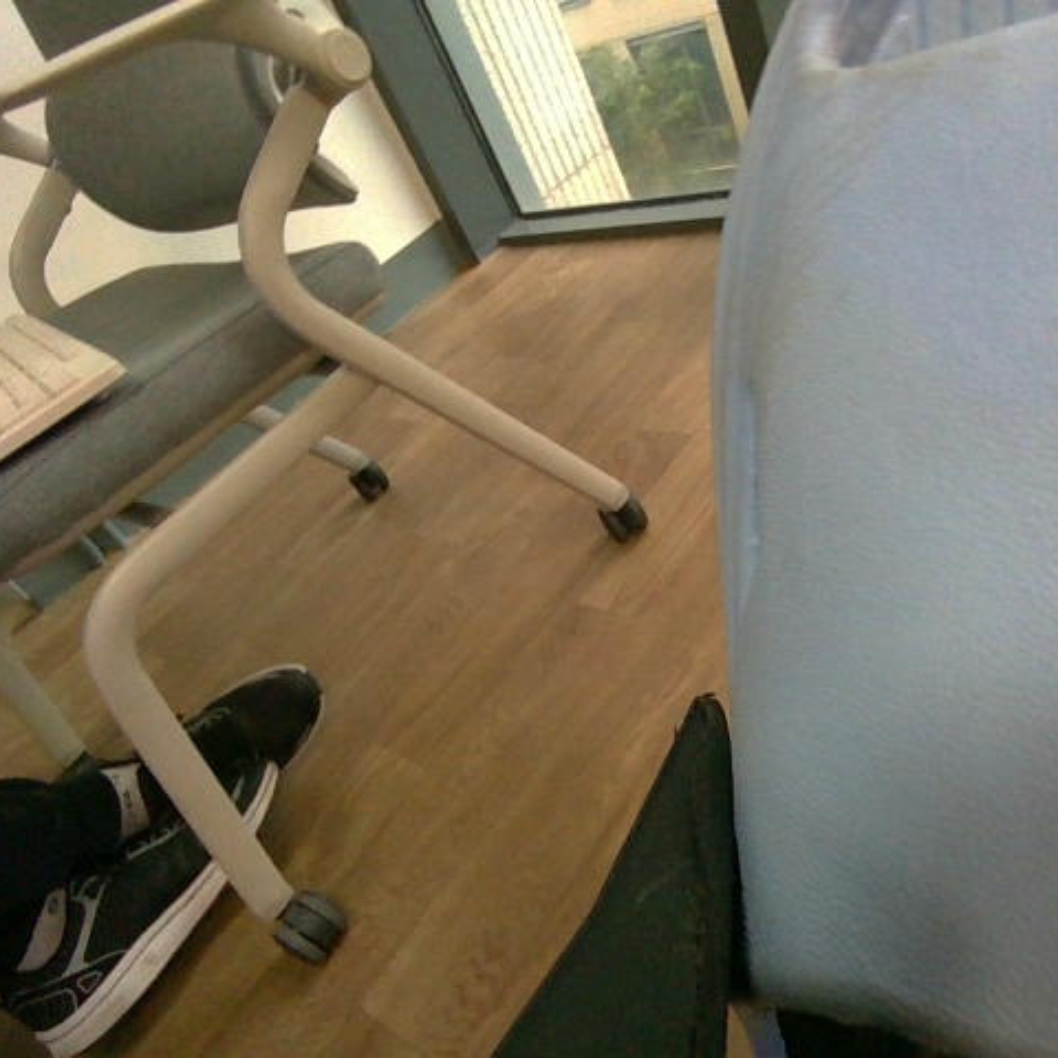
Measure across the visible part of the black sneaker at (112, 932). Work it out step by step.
Real size ≈ 10.2 cm
Endpoints: (66, 893), (160, 973)
Size in pixels = √((160 - 66)² + (973 - 893)²) = 123 px
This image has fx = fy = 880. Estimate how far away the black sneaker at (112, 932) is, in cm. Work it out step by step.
Distance = focal length × real size / size in pixels = 880 × 10.2 / 123 = 73.0 cm
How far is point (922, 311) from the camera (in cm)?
6.6
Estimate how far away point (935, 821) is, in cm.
6.2
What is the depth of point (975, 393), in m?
0.06
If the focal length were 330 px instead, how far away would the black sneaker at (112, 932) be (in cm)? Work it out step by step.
Distance = focal length × real size / size in pixels = 330 × 10.2 / 123 = 27.4 cm
